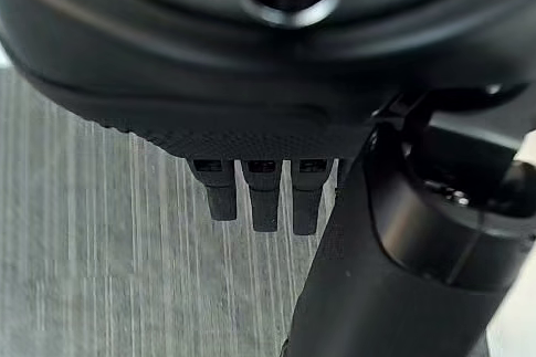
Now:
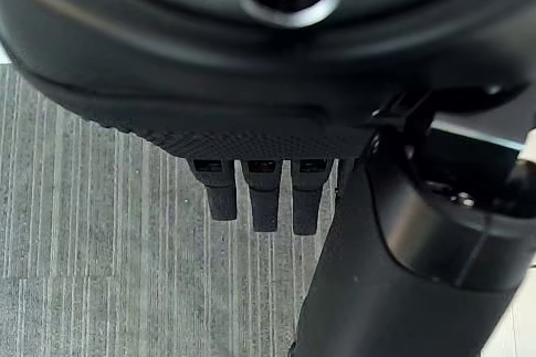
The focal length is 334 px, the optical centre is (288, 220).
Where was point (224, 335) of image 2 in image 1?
[249, 324]
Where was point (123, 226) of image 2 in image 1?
[142, 224]
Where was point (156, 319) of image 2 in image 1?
[181, 313]
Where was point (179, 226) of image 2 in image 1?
[198, 222]
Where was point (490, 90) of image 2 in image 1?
on the gripper
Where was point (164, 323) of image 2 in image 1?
[189, 316]
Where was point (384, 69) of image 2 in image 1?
on the gripper
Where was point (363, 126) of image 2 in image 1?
on the gripper
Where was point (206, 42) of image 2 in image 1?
on the gripper
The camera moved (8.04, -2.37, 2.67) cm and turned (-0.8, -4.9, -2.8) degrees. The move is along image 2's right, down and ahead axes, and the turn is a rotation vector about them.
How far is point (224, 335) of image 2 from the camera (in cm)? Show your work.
Match in image 1: (249, 324)
Lens distortion: small
Without the rotation = (249, 324) rotated by (0.8, 4.9, 2.8) degrees = (273, 317)
Parallax in x = 273 - 224 = 49 px
Pixels from centre = 273 - 288 = -15 px
Depth = (focal length · move right - pixels from centre · move ahead) / parallax = (334 · 8.04 - (-15) · 2.67) / 49 = (2685.36 - (-40.05)) / 49 = 2725.41 / 49 = 55.6 cm
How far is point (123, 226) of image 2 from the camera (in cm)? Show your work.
Match in image 1: (142, 224)
Lens distortion: small
Without the rotation = (142, 224) rotated by (0.8, 4.9, 2.8) degrees = (175, 213)
Parallax in x = 175 - 123 = 52 px
Pixels from centre = 175 - 288 = -113 px
Depth = (focal length · move right - pixels from centre · move ahead) / parallax = (334 · 8.04 - (-113) · 2.67) / 52 = (2685.36 - (-301.71)) / 52 = 2987.07 / 52 = 57.4 cm
